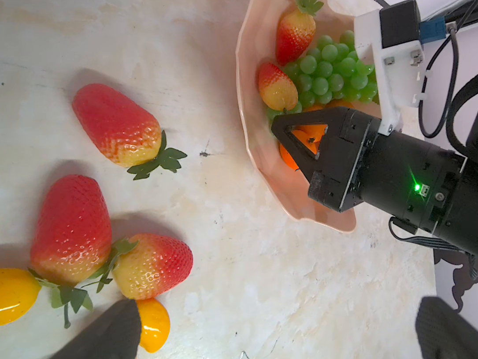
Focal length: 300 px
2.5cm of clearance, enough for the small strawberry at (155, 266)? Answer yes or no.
no
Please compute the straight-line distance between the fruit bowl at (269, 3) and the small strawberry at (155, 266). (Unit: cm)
23.0cm
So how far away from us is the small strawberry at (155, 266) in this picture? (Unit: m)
0.198m
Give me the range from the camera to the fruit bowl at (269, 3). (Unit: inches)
11.0in
